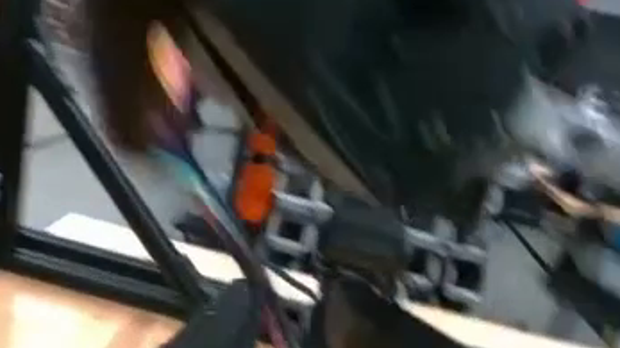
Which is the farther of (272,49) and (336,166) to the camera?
(336,166)

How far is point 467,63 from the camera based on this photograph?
0.112 m

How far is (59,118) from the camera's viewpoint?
0.526m

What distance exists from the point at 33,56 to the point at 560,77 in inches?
19.94

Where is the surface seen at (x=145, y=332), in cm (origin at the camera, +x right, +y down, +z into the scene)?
(-15.6, 15.1, 52.4)

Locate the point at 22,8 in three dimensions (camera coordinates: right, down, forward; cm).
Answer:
(-26.2, -15.2, 50.1)

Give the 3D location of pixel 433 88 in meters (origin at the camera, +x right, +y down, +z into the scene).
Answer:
(0.023, -0.016, 0.113)

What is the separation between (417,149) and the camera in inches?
4.51

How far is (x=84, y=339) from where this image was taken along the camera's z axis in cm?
48.9

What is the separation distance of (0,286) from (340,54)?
0.552 metres

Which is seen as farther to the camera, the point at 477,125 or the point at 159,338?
the point at 159,338

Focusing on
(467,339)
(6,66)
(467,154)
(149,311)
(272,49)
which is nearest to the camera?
(272,49)

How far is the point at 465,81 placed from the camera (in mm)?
112

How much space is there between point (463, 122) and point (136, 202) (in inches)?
18.79

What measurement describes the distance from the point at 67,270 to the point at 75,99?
0.179 meters

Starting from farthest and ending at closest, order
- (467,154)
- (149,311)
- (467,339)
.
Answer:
(467,339) → (149,311) → (467,154)

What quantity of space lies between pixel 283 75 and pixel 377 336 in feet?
0.147

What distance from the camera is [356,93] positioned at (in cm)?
10.3

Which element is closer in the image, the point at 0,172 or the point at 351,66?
the point at 351,66

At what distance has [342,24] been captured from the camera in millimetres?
95

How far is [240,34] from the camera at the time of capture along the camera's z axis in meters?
0.094

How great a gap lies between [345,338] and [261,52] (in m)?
0.048

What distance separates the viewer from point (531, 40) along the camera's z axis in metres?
0.110
